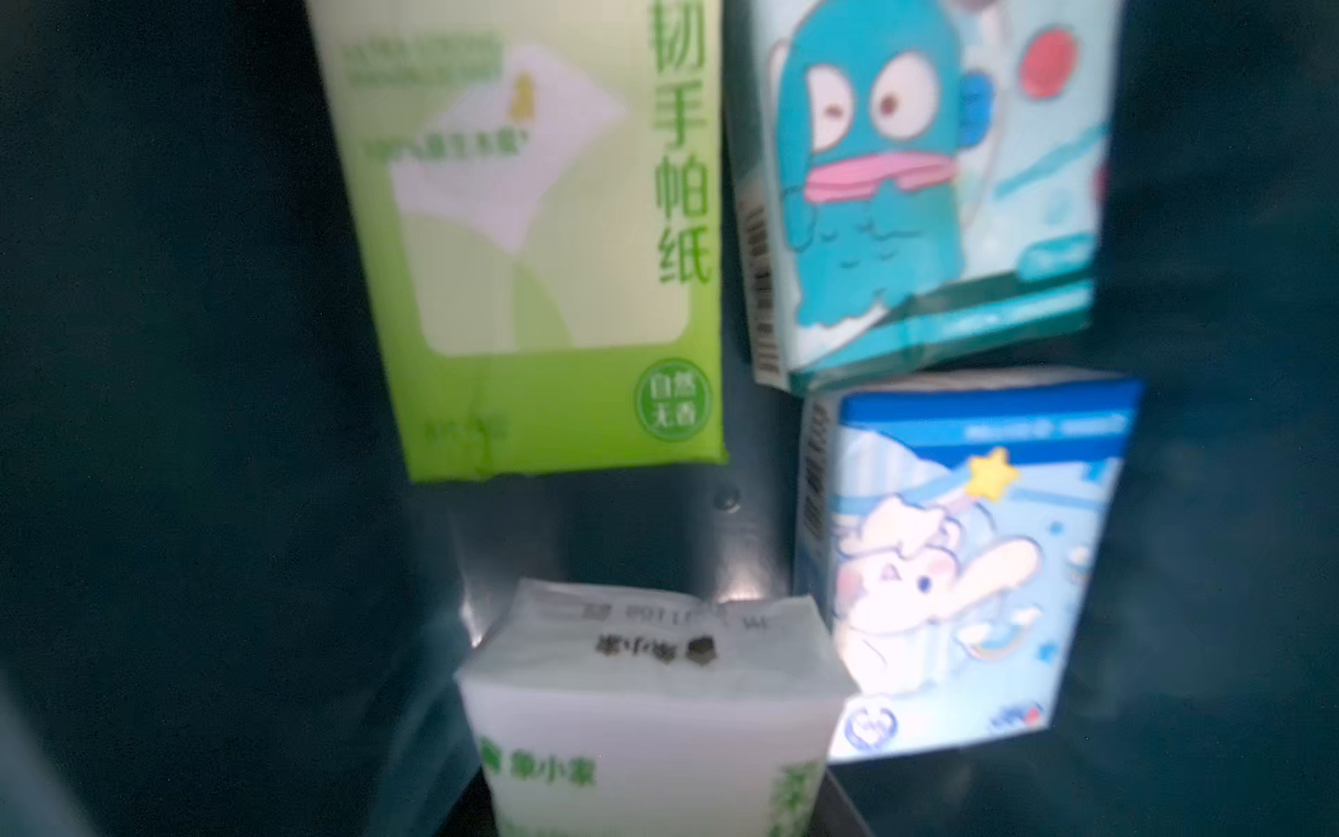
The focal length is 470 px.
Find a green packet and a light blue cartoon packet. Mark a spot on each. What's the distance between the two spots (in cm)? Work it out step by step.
Green packet: at (527, 123), depth ≈ 5.8 cm
Light blue cartoon packet: at (918, 117), depth ≈ 6.2 cm
Gap in the image plane ≈ 5.1 cm
Depth gap = 6.2 − 5.8 = 0.4 cm
Total distance = √(gap in the image plane² + depth gap²) = √(5.1² + 0.4²) = 5.1 cm
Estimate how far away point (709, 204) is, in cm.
6.2
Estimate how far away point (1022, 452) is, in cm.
7.8
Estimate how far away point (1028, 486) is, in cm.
8.0
